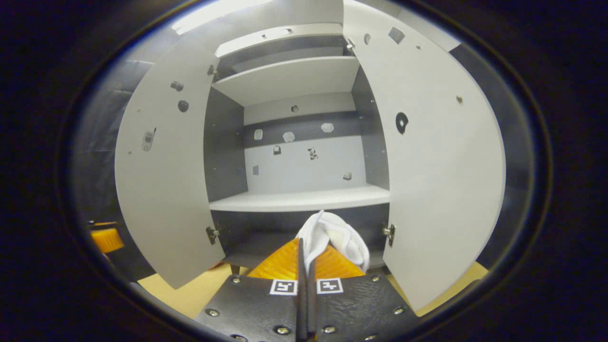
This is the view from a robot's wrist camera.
Depth difference? the spot at pixel x=337, y=90 vs. the spot at pixel x=395, y=118.
[a] 32.1 centimeters
[b] 67.9 centimeters
[a]

Need depth of the open shoe cabinet seen at x=294, y=142 from the camera.
[a] 63.0 centimeters
[b] 37.7 centimeters
[a]

Give the 3D distance separating the open shoe cabinet seen at x=294, y=142 and the spot at pixel x=337, y=90.
[a] 19.9 centimeters
[b] 32.2 centimeters
[b]

how far away is the spot at pixel x=362, y=182 from the camera in this shot
[a] 61.6 centimeters
[b] 110.6 centimeters
[c] 34.3 centimeters
[d] 198.7 centimeters
[a]

Which lies at a shorter distance from the camera: the spot at pixel x=256, y=254 or the spot at pixel x=285, y=173?
[a] the spot at pixel x=256, y=254
[b] the spot at pixel x=285, y=173
[a]

Q: distance between the spot at pixel x=319, y=221 and the spot at pixel x=362, y=182?
[a] 52.1 centimeters
[b] 151.2 centimeters
[c] 88.8 centimeters
[a]

